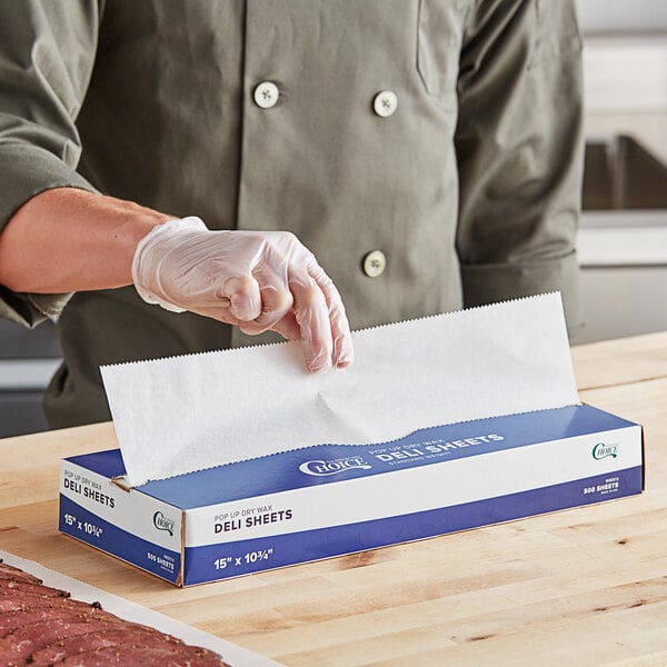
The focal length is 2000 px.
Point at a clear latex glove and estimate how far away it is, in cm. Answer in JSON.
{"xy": [246, 286], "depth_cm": 151.8}
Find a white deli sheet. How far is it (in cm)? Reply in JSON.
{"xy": [348, 397], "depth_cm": 158.4}
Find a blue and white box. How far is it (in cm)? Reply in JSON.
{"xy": [352, 494], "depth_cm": 150.1}
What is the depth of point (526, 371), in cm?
166.5
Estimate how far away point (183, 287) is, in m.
1.56
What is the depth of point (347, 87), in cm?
202.5
